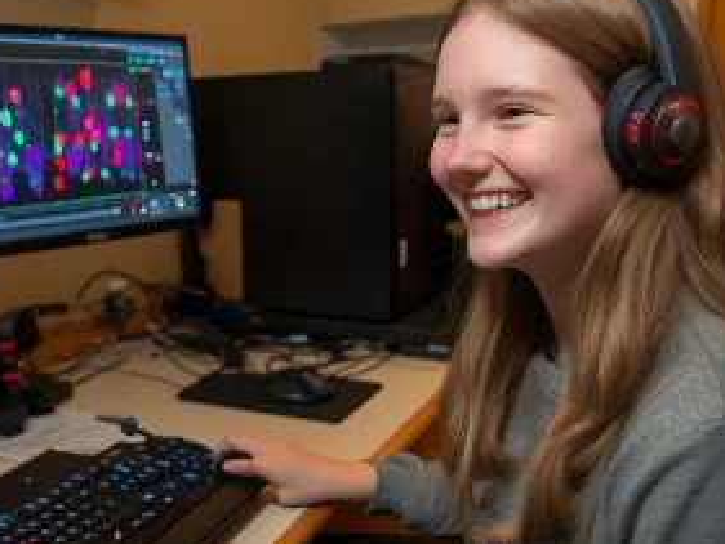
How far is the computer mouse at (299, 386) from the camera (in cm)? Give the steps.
Opposite edges: (263, 386), (333, 386)
Physical span ≈ 9.9 cm
Apparent span = 333 − 263 = 70 px
Focal length ≈ 890 px
Distance = focal length × physical span / apparent span = 890 × 9.9 / 70 = 125.9 cm
